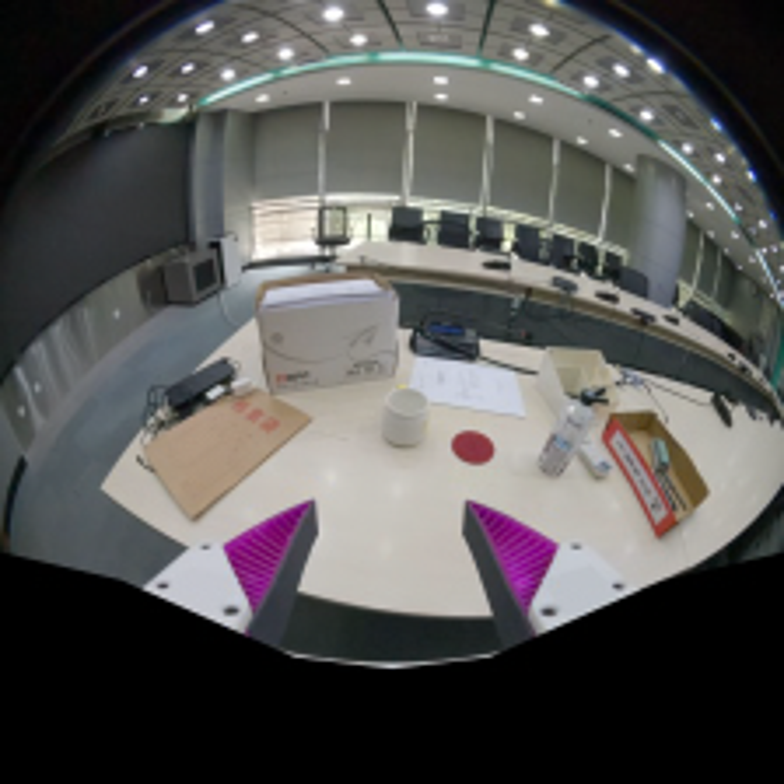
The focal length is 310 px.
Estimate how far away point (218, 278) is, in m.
3.438
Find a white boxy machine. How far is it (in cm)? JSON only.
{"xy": [330, 334], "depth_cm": 65.4}
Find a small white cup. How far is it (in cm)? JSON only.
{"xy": [407, 418], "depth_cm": 55.4}
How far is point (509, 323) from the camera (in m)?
2.084
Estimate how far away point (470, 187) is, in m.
4.194
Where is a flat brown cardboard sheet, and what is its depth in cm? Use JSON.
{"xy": [225, 453], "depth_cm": 53.7}
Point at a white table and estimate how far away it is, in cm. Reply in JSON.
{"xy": [351, 491], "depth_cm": 50.6}
